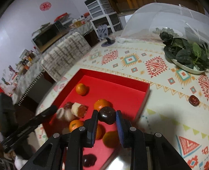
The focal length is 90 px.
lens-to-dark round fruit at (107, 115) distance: 11.6 centimeters
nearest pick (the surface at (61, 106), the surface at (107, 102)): The surface at (107, 102)
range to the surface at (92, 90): 24.4 centimeters
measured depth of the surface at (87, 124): 8.5 centimeters
